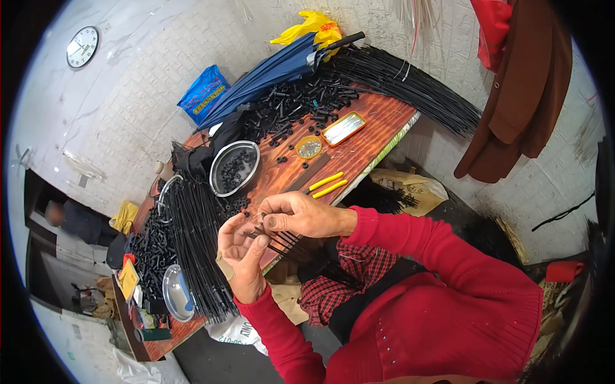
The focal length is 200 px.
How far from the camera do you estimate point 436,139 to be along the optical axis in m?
0.924

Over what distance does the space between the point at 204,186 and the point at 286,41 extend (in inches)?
29.42

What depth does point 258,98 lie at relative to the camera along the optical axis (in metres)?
0.804

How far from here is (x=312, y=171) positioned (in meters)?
0.609

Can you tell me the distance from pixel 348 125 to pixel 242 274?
550 mm

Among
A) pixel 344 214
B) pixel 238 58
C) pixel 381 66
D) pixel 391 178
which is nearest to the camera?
pixel 344 214

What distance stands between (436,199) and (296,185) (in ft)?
3.399

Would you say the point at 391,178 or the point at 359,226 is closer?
the point at 359,226

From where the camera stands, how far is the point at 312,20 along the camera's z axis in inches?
25.90

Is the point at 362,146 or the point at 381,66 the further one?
the point at 381,66

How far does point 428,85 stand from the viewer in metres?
0.594

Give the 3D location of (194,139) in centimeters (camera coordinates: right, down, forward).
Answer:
(-69.6, -28.4, 100.3)

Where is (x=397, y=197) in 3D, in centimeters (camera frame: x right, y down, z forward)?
(58.7, 7.1, 124.9)

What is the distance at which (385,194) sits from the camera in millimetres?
1235

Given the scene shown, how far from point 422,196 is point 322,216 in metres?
1.158

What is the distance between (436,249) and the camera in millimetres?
275

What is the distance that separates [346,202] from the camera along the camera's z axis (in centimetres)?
130.1

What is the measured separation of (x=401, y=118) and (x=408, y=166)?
84.4 cm

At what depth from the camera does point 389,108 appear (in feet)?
2.038

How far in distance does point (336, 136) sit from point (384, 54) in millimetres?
489

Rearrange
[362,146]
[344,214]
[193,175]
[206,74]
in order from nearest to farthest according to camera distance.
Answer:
[344,214]
[362,146]
[193,175]
[206,74]

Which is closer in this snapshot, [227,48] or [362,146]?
[362,146]

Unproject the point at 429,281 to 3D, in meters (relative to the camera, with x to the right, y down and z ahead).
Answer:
(0.299, 0.238, 0.387)
